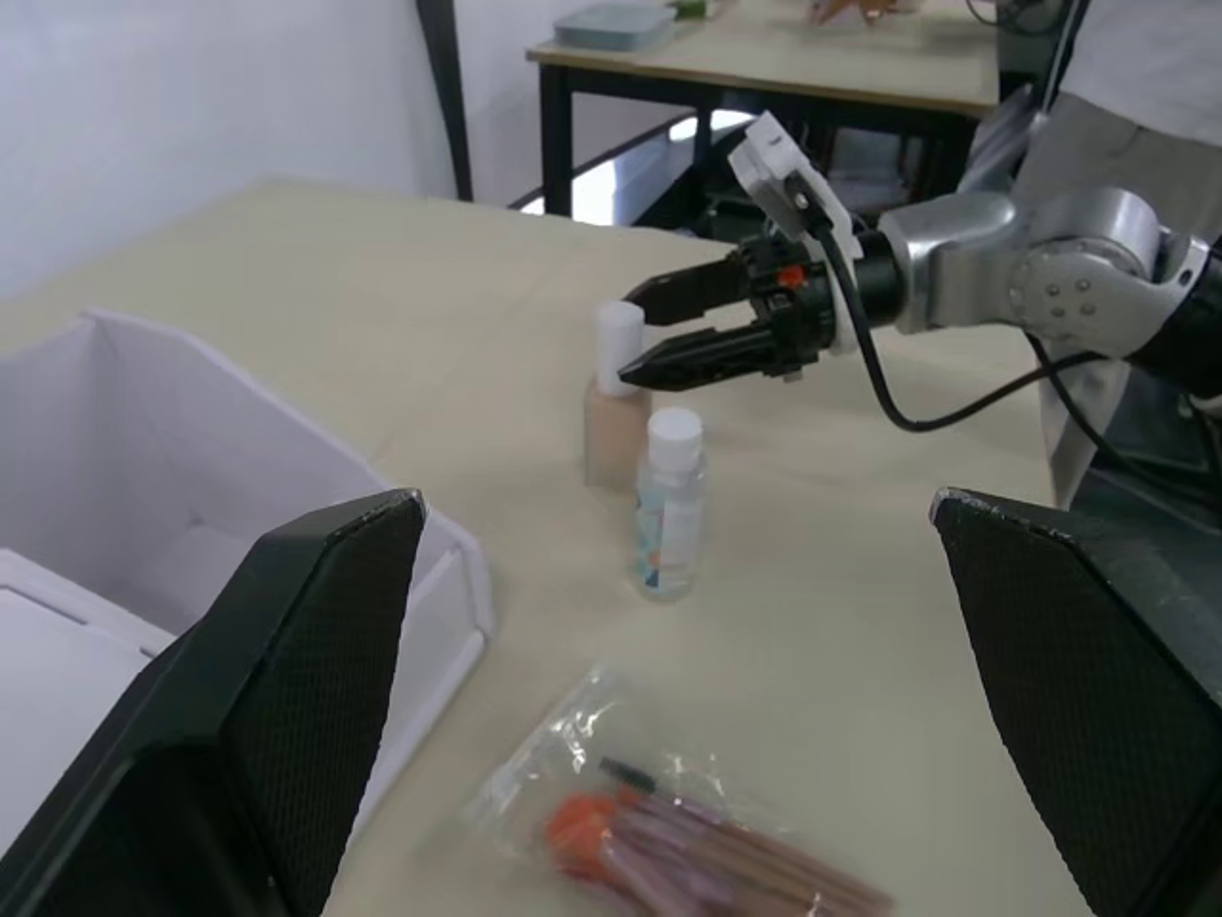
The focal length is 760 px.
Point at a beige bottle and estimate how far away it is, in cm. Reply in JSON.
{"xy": [617, 405], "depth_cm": 40.8}
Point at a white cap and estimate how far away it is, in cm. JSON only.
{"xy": [621, 319], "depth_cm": 38.9}
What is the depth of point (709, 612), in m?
0.379
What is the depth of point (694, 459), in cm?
33.0
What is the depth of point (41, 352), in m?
0.307
